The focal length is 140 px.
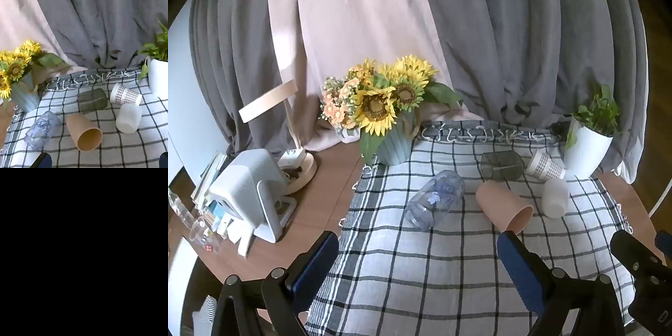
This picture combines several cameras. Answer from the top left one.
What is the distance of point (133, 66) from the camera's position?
594 mm

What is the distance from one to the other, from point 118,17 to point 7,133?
59.9cm

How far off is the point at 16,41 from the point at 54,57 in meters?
0.201

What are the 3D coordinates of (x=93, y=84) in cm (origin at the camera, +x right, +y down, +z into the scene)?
(4.0, 0.4, 60.1)

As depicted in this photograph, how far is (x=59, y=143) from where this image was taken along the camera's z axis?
0.380 meters

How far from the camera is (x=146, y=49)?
38.9 centimetres

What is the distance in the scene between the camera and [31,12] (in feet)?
1.654

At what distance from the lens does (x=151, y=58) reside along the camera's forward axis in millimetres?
398

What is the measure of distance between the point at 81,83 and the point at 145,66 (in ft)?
0.999

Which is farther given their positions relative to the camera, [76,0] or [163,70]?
[76,0]

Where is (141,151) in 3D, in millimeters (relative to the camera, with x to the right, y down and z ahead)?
(145, 169, 297)

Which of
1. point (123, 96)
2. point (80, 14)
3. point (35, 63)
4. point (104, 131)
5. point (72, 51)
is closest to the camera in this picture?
point (104, 131)

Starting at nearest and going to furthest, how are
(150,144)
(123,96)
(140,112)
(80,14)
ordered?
1. (150,144)
2. (140,112)
3. (123,96)
4. (80,14)

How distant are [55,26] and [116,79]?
1.155ft

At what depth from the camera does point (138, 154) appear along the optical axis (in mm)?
292

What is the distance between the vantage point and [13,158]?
1.187 feet

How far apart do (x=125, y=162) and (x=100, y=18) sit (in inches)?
19.68

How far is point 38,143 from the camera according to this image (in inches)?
13.85

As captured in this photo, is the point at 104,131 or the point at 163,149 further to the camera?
the point at 104,131

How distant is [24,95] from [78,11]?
368 millimetres

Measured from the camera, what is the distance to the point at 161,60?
381 millimetres

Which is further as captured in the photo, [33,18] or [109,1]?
[33,18]

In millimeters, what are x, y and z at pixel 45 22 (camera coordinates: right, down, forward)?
(-178, -283, 563)
